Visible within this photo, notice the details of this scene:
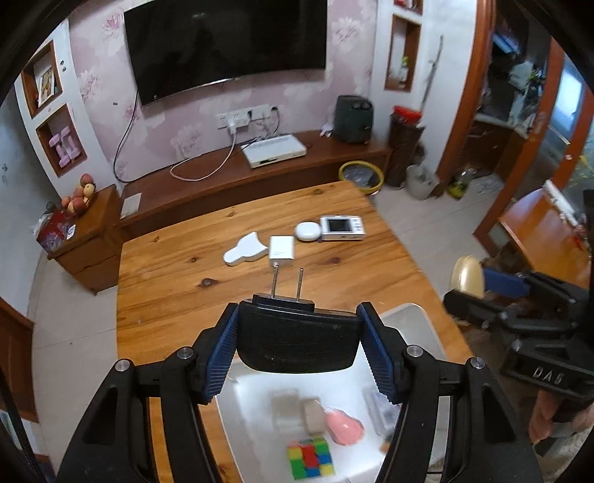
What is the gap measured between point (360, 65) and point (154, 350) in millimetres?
1734

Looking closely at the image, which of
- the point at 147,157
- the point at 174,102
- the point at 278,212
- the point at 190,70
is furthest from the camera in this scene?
the point at 147,157

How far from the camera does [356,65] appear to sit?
110.1 cm

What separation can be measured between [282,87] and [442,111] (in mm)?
1104

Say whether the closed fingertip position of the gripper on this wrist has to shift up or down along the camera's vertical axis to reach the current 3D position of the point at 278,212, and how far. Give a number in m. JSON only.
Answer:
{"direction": "up", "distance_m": 0.120}

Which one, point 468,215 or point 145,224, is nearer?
point 145,224

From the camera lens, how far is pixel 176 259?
1.452 ft

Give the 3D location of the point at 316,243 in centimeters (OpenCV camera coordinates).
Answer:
(3.8, -1.0, 47.1)

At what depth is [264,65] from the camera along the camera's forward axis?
916mm

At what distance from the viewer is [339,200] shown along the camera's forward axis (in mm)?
553

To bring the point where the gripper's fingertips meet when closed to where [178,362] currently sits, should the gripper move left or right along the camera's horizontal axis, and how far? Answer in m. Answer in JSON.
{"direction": "left", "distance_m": 0.043}

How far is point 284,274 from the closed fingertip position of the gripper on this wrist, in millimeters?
296

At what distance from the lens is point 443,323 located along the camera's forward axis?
355 millimetres

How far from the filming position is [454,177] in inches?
58.17

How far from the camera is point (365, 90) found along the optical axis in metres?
1.27

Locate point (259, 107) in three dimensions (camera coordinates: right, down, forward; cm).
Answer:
(-22.8, -83.6, 115.8)

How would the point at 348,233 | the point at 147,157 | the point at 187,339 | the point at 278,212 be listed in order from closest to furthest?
the point at 187,339
the point at 348,233
the point at 278,212
the point at 147,157

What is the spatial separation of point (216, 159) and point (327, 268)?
1081 millimetres

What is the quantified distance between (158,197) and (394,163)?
149.8cm

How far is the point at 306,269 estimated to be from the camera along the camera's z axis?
432 mm

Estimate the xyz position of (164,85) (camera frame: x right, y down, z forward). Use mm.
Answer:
(-673, -824, 780)

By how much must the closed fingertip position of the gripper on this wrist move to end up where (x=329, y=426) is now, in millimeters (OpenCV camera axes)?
(45, 219, 122)

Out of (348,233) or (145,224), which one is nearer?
(348,233)

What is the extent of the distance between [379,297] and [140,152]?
56.16 inches

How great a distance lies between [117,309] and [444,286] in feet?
4.66

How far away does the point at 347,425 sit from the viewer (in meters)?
0.25
